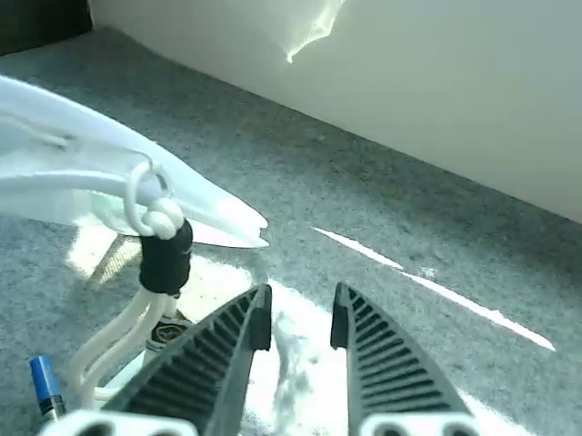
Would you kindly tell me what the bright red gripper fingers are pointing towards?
The gripper fingers are black, not red.
What distance separates the point at x=530, y=72 from the camera? Tell me briefly.
Roughly 34.4 centimetres from the viewpoint.
What distance is the point at x=319, y=100 from the camera at? Tell me briefly.
Roughly 47.8 centimetres.
Could you figure out which of the spot at pixel x=165, y=256 and the point at x=470, y=252 is farther away? Tell me briefly.
The point at x=470, y=252.
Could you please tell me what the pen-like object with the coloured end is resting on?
The grey speckled surface
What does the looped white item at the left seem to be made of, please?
Cord or rope
Estimate how far from the lens the pale wall at pixel x=436, y=90 is. Tell me briefly.
Close to 39.7 centimetres.
